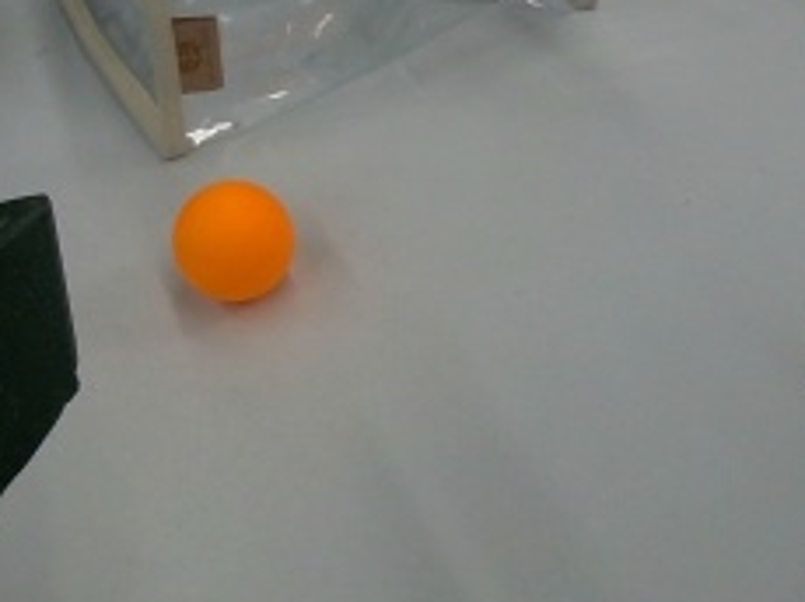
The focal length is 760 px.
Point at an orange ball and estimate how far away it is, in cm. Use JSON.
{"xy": [236, 225], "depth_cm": 24.1}
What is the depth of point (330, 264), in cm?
27.3
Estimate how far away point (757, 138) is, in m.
0.32
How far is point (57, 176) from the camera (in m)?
0.31
